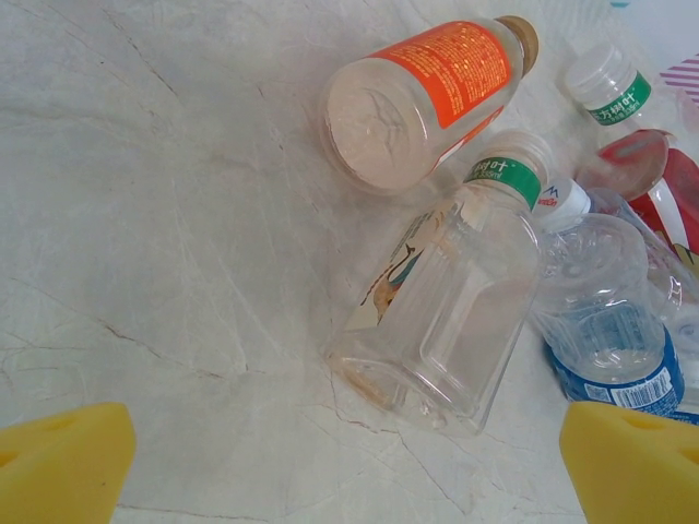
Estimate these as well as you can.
> After swapping the positions of the green label at x=635, y=97 and the orange label at x=457, y=59 in an editor, which side of the green label at x=635, y=97 is the orange label at x=457, y=59 on, right or left?
right
> Which side of the orange label at x=457, y=59 is the inner side, facing the green label at x=635, y=97, in the image, right or left?
right
